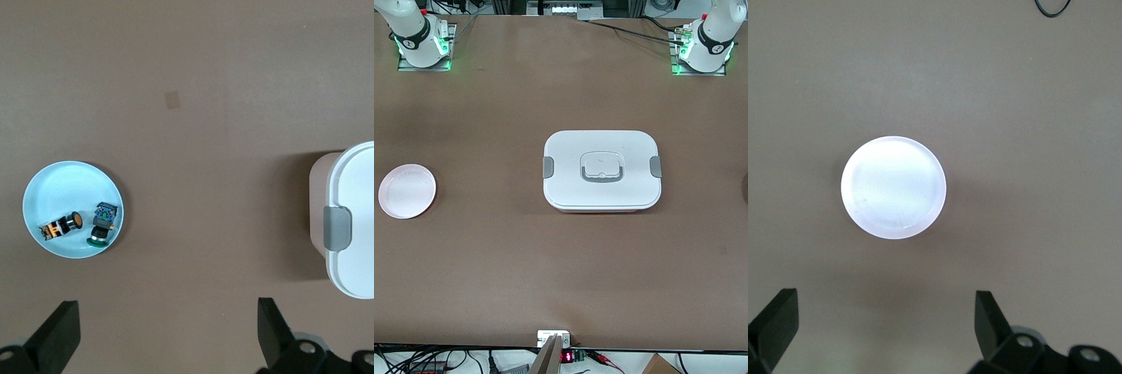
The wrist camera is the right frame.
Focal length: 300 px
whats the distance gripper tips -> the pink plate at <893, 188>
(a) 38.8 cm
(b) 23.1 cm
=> (a) 38.8 cm
